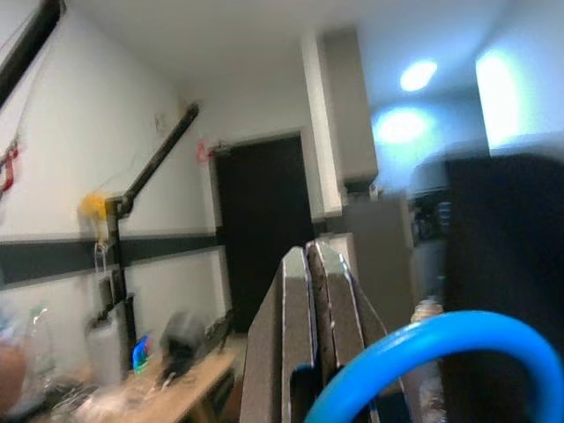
Q1. What's the distance between point 258,328 and point 89,398 (cm)? Just the number.
A1. 116

Q2. Check which of point 197,374 and point 258,328 is farther from the camera.
A2. point 197,374

Q3. What's the distance from my viewpoint to point 89,398 (cm)? Just the number.
A3. 99

Q4. Range to point 289,332 (cm)? Just the number.
A4. 7

